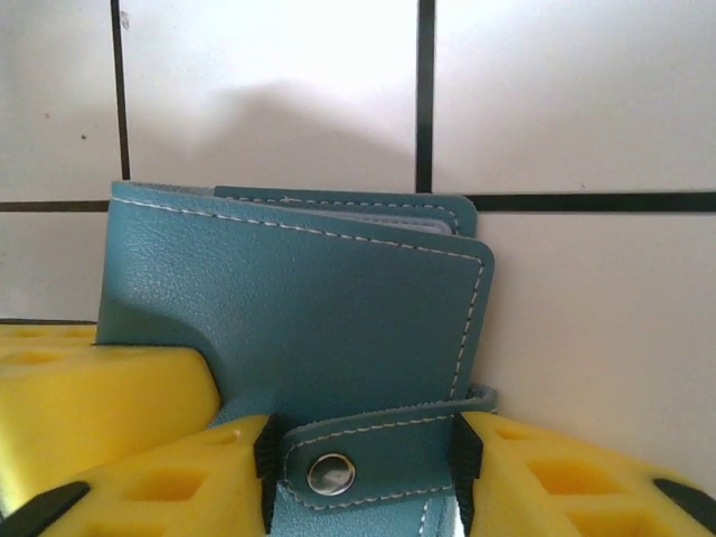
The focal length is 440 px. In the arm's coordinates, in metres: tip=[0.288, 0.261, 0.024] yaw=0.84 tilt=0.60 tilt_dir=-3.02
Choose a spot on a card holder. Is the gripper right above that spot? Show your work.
Card holder: at (302, 313)
Going straight down, the gripper lands at: (367, 436)
Error right in the picture ≈ -0.010 m
Error up in the picture ≈ 0.027 m
Picture right, in the arm's axes = (cos(yaw), sin(yaw)) = (cos(0.84), sin(0.84)) = (0.667, 0.745)
Picture up, in the arm's axes = (-sin(yaw), cos(yaw)) = (-0.745, 0.667)
Move = error right × picture right + error up × picture up = -0.010 × (0.667, 0.745) + 0.027 × (-0.745, 0.667) = (-0.027, 0.011) m
New position = tip + move = (0.288, 0.261) + (-0.027, 0.011) = (0.261, 0.272) m
Distance to move = √((-0.027)² + 0.011²) = 0.029 m
Lined up (within 0.02 m)? 0.029 ≥ 0.02, so no
